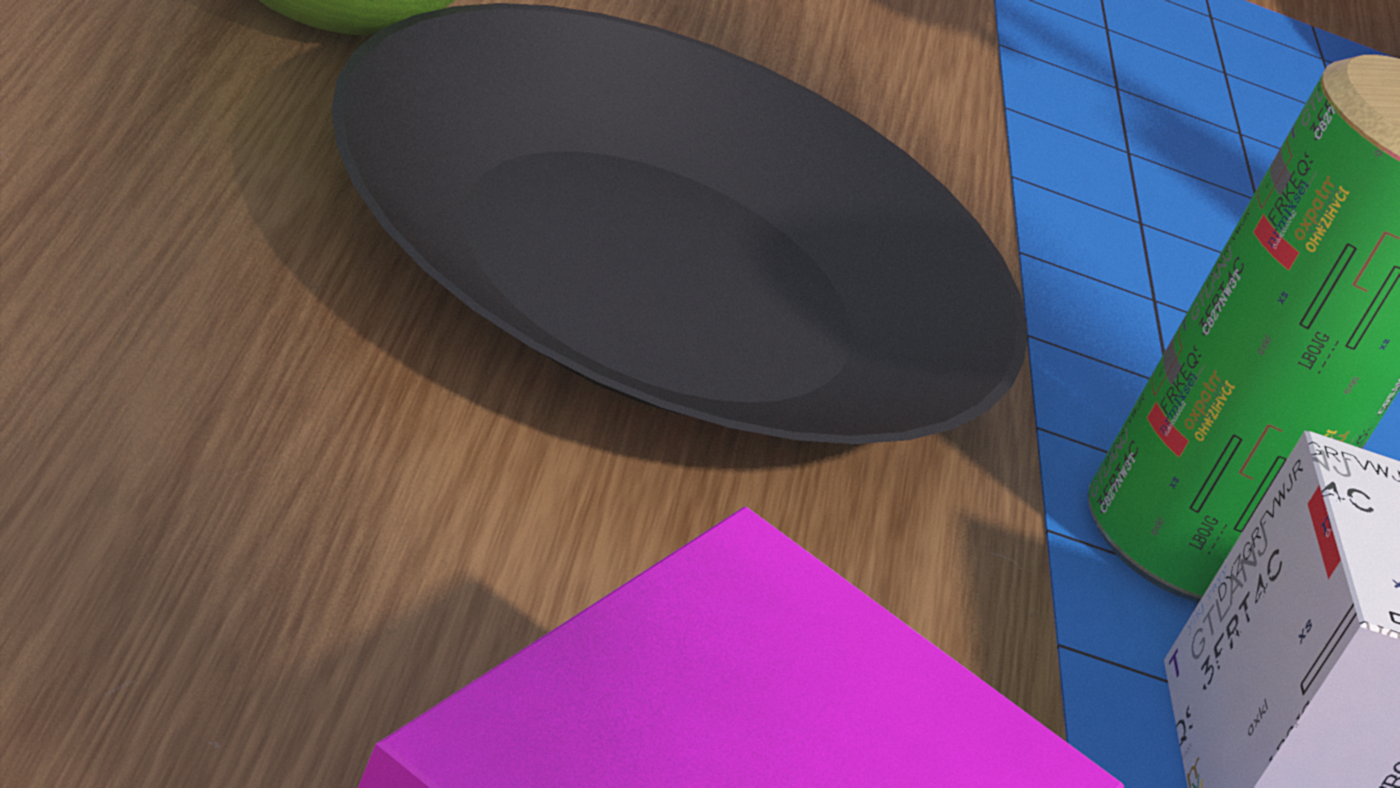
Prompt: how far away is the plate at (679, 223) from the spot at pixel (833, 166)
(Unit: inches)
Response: Approx. 2.2 in

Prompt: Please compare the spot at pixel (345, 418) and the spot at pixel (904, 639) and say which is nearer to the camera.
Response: The spot at pixel (904, 639)

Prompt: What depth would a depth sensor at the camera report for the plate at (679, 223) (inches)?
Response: Approx. 28.6 in

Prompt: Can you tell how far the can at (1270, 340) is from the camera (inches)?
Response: Approx. 24.9 in

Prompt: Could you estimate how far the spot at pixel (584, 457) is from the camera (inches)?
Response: Approx. 24.9 in

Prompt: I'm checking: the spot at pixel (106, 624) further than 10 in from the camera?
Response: Yes

